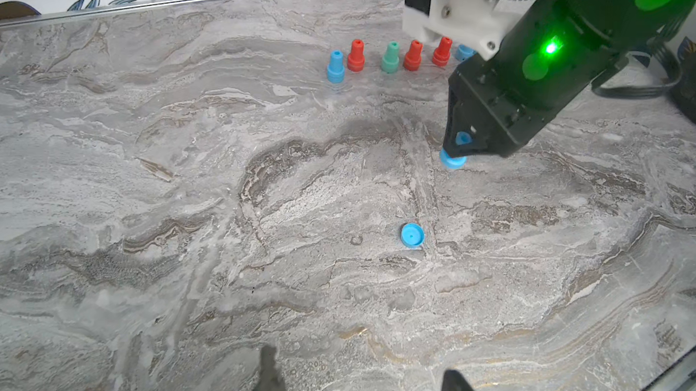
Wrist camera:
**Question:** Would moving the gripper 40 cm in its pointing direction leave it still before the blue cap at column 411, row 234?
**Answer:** No

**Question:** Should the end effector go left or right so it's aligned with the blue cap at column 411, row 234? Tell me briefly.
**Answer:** Confirmed: right.

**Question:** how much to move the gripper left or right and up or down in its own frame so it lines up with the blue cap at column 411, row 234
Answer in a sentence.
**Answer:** Go 5.5 cm to the right and 11.1 cm down.

